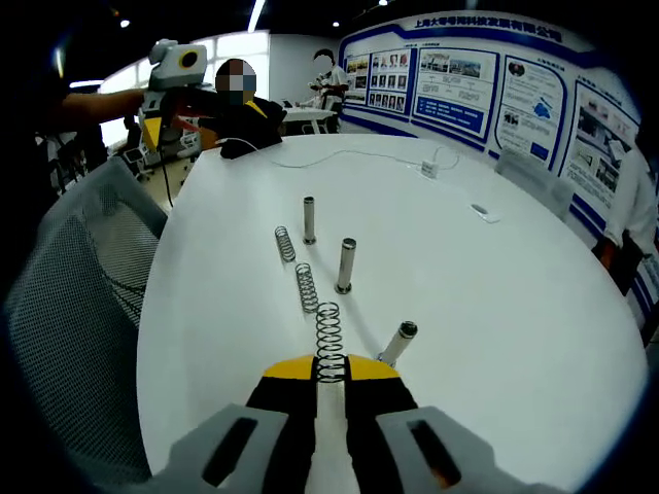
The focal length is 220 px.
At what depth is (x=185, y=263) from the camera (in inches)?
8.80

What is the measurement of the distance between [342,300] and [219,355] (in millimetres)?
124

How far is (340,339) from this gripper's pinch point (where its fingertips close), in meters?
0.046

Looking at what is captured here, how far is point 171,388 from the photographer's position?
0.116 m

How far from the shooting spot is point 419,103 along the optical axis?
215.3cm

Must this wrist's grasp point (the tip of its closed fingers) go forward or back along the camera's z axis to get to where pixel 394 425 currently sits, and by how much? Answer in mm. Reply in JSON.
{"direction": "back", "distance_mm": 78}

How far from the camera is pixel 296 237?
0.273 metres

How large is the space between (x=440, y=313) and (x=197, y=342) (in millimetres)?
233

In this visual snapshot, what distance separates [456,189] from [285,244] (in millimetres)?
441

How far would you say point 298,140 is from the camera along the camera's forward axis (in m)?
0.708

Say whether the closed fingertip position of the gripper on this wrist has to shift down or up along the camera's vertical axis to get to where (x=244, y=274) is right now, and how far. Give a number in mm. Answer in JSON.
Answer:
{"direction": "up", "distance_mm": 41}

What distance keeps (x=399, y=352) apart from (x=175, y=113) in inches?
15.50

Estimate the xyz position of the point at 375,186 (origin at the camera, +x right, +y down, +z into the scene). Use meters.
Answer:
(0.083, -0.135, 0.410)

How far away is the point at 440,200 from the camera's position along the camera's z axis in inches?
15.57

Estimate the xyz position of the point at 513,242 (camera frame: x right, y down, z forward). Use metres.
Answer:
(0.342, -0.023, 0.307)

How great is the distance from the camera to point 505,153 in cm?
69.1

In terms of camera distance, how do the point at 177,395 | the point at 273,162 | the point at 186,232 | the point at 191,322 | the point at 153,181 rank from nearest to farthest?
1. the point at 177,395
2. the point at 191,322
3. the point at 186,232
4. the point at 273,162
5. the point at 153,181

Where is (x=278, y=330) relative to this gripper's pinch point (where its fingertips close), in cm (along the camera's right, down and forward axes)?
(-5.1, 0.4, 4.9)

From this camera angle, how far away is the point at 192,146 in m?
2.115

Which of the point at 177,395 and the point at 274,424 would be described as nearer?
the point at 274,424

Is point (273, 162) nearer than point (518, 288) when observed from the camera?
No

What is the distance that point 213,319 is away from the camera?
0.174m

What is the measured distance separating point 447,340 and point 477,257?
0.158 m

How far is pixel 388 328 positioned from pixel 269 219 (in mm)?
218

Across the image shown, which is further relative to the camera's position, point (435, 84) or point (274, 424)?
point (435, 84)

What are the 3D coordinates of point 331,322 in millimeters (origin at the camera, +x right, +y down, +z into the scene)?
(-2, 60, 184)

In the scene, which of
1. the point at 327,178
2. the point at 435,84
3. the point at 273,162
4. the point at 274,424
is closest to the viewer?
the point at 274,424
